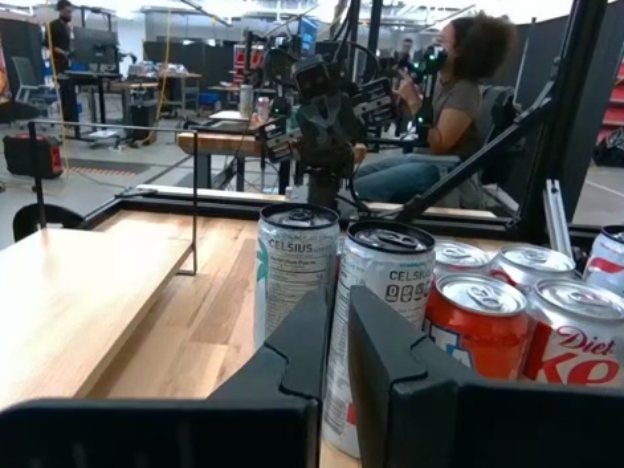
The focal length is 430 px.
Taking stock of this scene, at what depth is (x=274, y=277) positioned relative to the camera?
288mm

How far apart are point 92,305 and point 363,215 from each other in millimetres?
501

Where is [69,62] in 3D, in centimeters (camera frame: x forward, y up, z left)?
(464.7, 192.4, 272.9)

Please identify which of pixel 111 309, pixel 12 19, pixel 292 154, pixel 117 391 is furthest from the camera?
pixel 12 19

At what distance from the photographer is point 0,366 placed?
28.5 cm

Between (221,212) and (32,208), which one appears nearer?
(32,208)

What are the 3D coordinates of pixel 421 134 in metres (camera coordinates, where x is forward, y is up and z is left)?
(1.968, 0.447, -0.492)

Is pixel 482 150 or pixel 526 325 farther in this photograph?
pixel 482 150

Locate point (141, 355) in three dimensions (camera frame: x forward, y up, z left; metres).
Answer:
(0.383, -0.112, 0.157)

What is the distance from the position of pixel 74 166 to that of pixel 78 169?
90 millimetres

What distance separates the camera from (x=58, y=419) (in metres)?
0.034

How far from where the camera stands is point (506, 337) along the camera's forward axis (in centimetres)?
25.9

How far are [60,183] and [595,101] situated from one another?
4236 millimetres

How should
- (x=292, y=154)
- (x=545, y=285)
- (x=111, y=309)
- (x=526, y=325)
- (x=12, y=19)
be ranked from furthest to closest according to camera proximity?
(x=12, y=19), (x=292, y=154), (x=111, y=309), (x=545, y=285), (x=526, y=325)

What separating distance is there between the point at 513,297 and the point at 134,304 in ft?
1.010

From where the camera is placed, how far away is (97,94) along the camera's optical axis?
490.4cm

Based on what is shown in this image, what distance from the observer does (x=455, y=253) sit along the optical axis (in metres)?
0.343

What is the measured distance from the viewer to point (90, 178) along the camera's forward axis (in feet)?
13.055

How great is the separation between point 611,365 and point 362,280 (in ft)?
0.504

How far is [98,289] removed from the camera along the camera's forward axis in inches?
15.62

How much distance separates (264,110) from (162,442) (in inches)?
89.97

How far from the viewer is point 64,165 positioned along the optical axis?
434.4 centimetres
